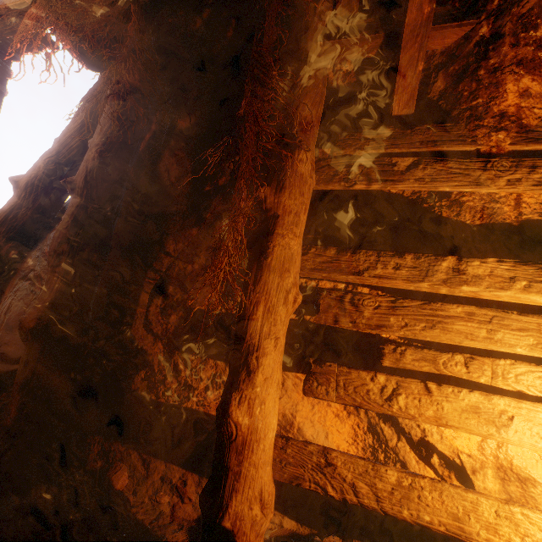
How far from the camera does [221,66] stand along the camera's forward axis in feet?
7.94

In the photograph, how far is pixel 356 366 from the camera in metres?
2.24

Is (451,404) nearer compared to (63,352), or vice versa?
(451,404)

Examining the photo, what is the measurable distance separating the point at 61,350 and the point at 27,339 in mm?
257

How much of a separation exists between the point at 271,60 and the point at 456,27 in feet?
4.09

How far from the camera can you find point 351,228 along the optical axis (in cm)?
229

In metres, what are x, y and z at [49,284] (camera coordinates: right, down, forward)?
(-1.93, 0.11, 2.37)

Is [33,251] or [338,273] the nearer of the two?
[338,273]

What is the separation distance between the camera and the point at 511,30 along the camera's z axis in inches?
65.6

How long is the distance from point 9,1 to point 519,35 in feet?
15.2

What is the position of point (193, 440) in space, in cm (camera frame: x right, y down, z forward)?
(-68, 148, 237)

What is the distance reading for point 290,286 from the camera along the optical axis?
174 cm

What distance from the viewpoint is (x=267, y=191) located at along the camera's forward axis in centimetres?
177

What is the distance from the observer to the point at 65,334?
2346mm

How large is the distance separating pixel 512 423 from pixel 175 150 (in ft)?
11.1

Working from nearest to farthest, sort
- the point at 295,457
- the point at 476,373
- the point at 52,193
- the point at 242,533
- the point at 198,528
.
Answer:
the point at 242,533
the point at 476,373
the point at 295,457
the point at 198,528
the point at 52,193

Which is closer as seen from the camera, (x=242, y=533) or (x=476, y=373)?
(x=242, y=533)

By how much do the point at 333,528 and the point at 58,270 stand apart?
3175 mm

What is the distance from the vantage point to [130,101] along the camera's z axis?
2.14 metres

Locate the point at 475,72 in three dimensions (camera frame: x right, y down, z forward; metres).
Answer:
(1.38, -1.34, 1.82)

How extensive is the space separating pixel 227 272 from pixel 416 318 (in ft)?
4.04

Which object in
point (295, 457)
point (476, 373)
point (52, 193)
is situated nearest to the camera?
point (476, 373)

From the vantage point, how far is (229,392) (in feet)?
5.12
